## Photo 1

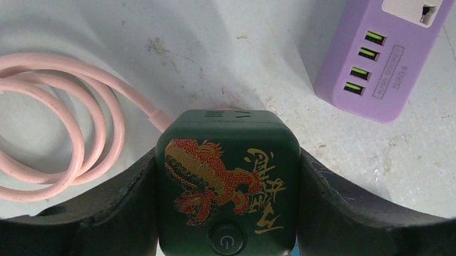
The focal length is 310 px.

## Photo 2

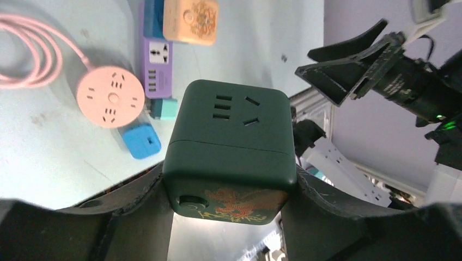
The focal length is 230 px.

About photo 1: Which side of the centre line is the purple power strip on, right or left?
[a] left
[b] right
b
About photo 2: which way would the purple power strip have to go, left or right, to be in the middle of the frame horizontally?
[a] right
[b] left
a
